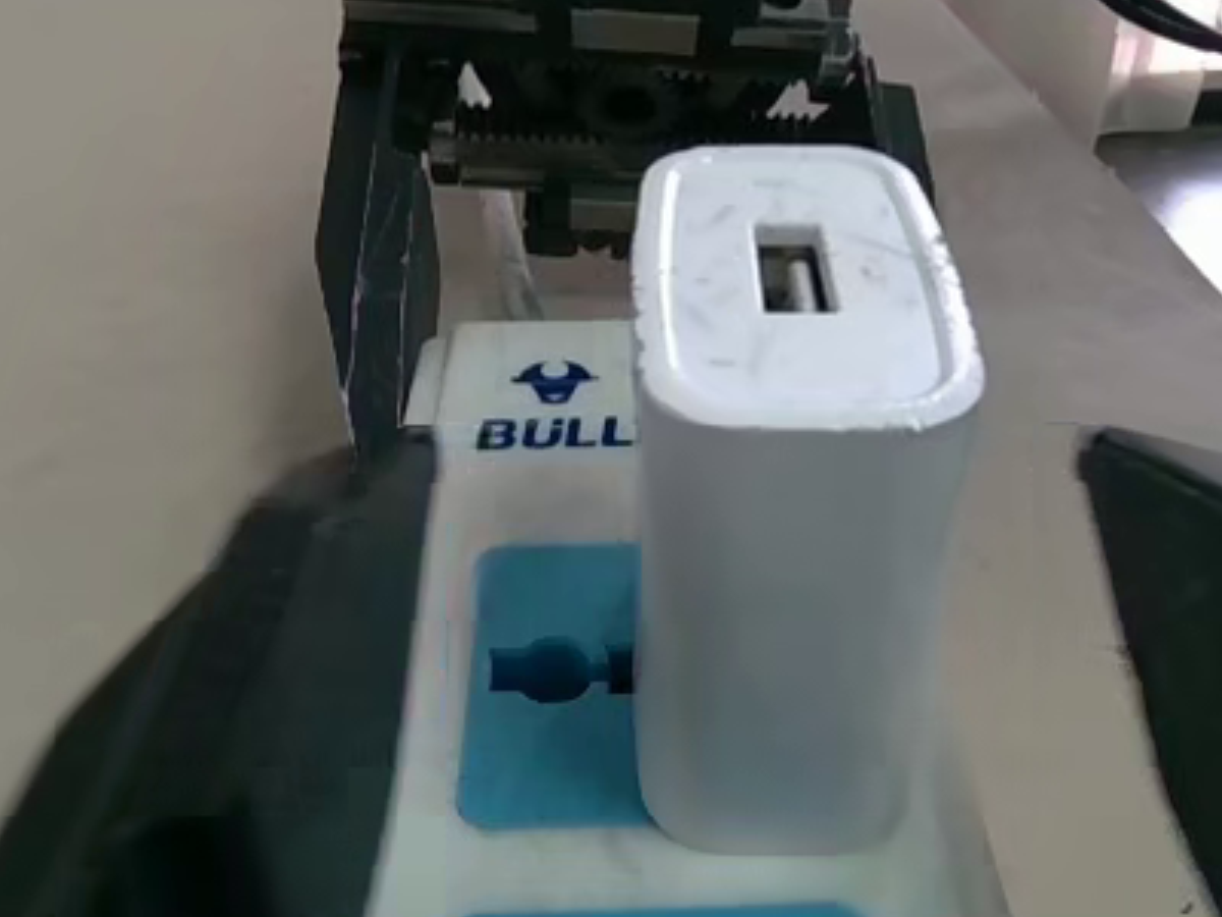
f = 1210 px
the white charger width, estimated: 2.2 cm
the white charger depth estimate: 8.1 cm
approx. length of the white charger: 6.2 cm
